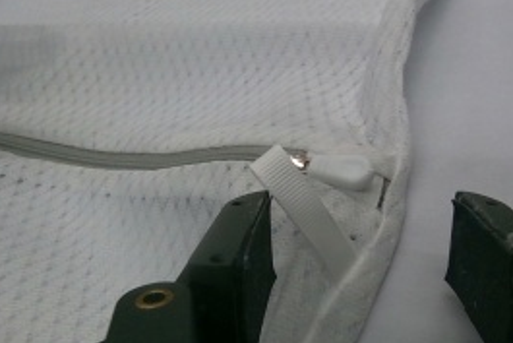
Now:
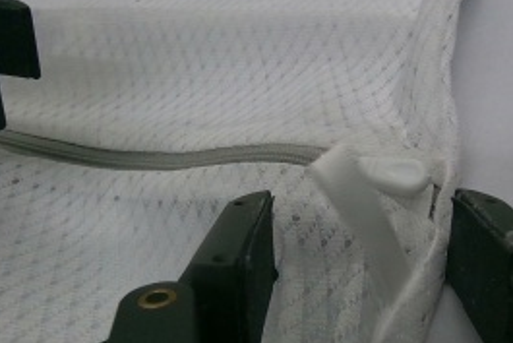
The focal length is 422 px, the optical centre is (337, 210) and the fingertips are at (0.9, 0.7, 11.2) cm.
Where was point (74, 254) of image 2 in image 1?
[69, 244]
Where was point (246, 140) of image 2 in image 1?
[221, 141]
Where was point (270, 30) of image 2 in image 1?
[248, 39]
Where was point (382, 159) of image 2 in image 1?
[334, 156]
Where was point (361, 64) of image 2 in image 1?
[330, 69]
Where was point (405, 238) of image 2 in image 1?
[351, 227]
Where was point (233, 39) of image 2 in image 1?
[216, 48]
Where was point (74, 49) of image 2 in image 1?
[75, 60]
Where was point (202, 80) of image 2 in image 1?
[188, 86]
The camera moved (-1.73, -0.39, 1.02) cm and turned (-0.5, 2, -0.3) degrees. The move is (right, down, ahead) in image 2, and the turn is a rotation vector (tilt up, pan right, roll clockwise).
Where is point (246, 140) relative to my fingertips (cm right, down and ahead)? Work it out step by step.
Match in image 1: (221, 141)
Lens distortion: small
Without the rotation = (221, 141) rotated by (0.5, -2, 0.3) degrees = (205, 136)
Shift in x = 205 - 246 = -41 px
Pixels from centre = 205 - 337 = -132 px
Depth = (focal length × move right - pixels from centre × move ahead) / shift = (422 × (-1.73) - (-132) × 1.02) / (-41) = (-730.06 - (-134.64)) / (-41) = -595.42 / (-41) = 14.5 cm
Right of the camera = (x - centre x) × depth / focal length = (246 - 337) × 14.5 / 422 = -3.1 cm
Down from the camera = (y - centre y) × depth / focal length = (140 - 210) × 14.5 / 422 = -2.4 cm
From the fingertips = (right, down, depth) - fingertips = (-3.1, -2.4, 14.5) - (0.9, 0.7, 11.2) = (-4.0, -3.1, 3.3) cm
Would closing now pinch that exact spot? no
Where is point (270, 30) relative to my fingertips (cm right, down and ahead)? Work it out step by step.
Match in image 1: (248, 39)
Lens distortion: small
Without the rotation = (248, 39) rotated by (0.5, -2, 0.3) degrees = (233, 33)
Shift in x = 233 - 270 = -37 px
Pixels from centre = 233 - 337 = -104 px
Depth = (focal length × move right - pixels from centre × move ahead) / shift = (422 × (-1.73) - (-104) × 1.02) / (-37) = (-730.06 - (-106.08)) / (-37) = -623.98 / (-37) = 16.9 cm
Right of the camera = (x - centre x) × depth / focal length = (270 - 337) × 16.9 / 422 = -2.7 cm
Down from the camera = (y - centre y) × depth / focal length = (30 - 210) × 16.9 / 422 = -7.2 cm
From the fingertips = (right, down, depth) - fingertips = (-2.7, -7.2, 16.9) - (0.9, 0.7, 11.2) = (-3.6, -7.9, 5.7) cm
Would closing now pinch that exact spot? no
